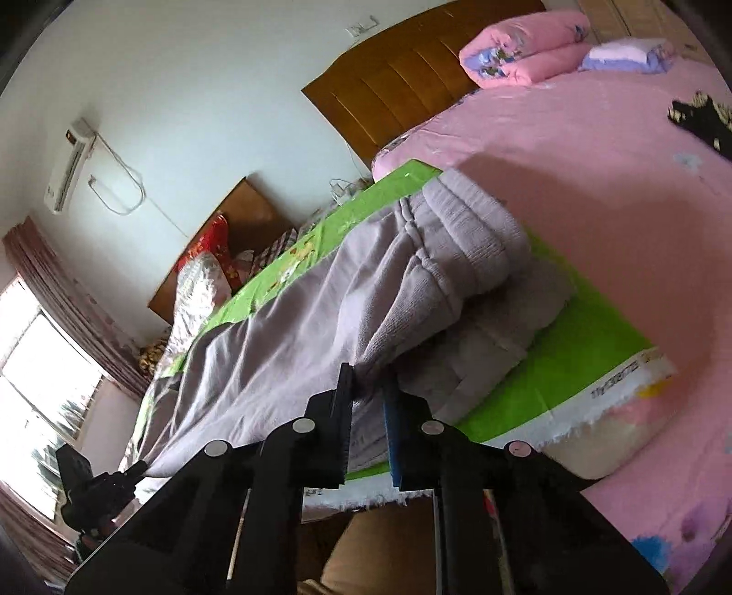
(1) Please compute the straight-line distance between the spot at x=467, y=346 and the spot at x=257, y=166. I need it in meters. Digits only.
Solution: 1.79
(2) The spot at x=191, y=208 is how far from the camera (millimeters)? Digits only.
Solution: 1589
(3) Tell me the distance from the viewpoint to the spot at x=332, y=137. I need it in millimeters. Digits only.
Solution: 1460
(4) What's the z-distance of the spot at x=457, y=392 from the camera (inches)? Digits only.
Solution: 5
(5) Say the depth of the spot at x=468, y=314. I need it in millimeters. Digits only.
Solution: 144
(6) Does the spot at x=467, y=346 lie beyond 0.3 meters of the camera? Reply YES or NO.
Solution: NO.
